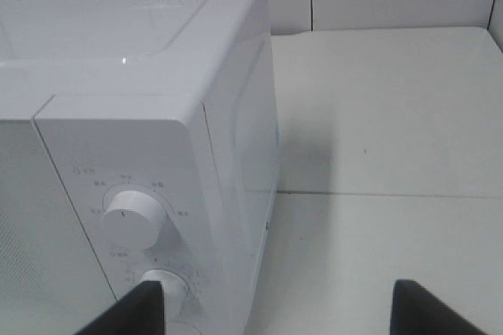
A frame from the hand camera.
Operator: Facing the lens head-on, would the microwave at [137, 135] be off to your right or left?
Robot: right
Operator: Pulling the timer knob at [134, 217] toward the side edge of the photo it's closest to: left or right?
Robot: left
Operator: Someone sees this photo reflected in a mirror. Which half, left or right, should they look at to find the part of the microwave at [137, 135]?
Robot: right
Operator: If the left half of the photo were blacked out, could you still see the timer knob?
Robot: no
